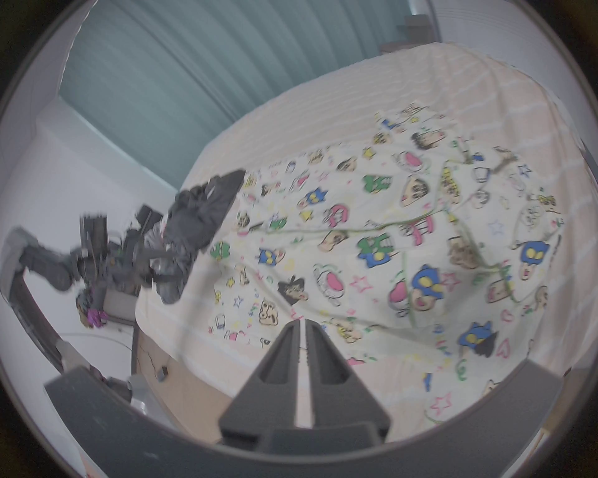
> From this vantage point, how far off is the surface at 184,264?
Maybe 40.7 centimetres.
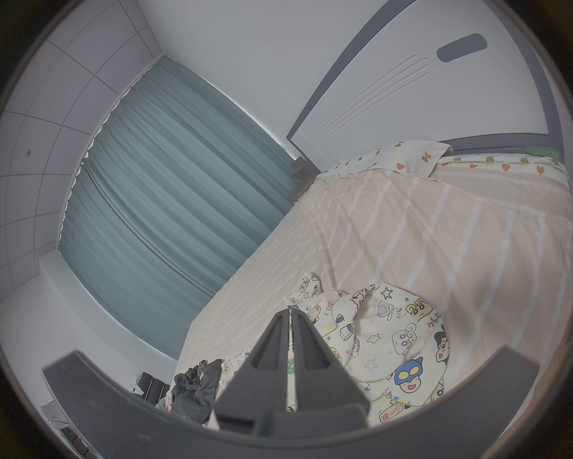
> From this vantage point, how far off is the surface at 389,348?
Maybe 17.3 centimetres.
